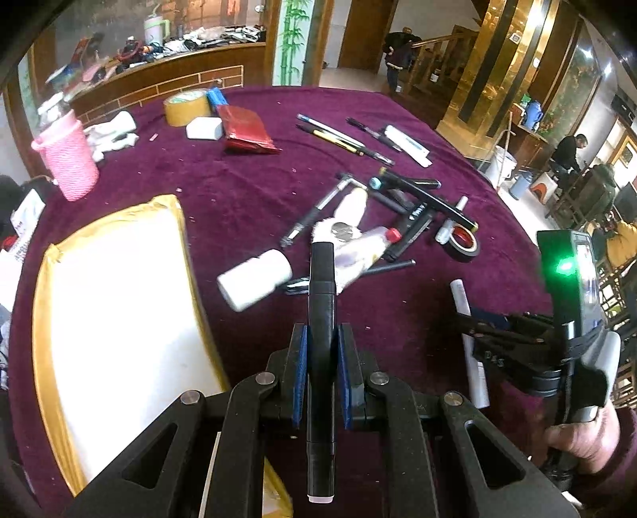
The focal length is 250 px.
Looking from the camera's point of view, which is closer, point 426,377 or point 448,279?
point 426,377

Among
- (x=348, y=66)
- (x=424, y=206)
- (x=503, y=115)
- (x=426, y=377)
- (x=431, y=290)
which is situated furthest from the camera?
(x=348, y=66)

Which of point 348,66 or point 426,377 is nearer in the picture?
point 426,377

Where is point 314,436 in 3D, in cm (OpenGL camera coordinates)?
(-0.2, -7.7, -9.4)

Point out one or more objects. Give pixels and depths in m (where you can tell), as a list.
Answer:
- black marker [321, 347]: 0.110 m
- pink cup [68, 159]
- table [223, 191]: 0.273 m
- red packet [245, 130]: 0.311 m
- white bottle [255, 285]: 0.190 m

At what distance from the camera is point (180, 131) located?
0.346 meters

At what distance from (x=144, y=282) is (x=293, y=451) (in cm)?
19.2

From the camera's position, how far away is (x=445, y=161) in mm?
415

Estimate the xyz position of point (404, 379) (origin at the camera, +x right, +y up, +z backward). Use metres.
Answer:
(0.074, -0.096, -0.189)

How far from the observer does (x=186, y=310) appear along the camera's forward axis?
7.08 inches

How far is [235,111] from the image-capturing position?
1.101 ft

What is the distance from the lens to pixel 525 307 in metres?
0.251

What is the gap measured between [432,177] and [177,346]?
1.405ft

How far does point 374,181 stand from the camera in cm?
28.8

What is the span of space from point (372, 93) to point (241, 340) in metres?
0.749

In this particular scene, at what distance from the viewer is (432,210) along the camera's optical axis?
0.280 meters

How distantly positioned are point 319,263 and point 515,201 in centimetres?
285.5

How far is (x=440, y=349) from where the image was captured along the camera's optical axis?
0.208 m
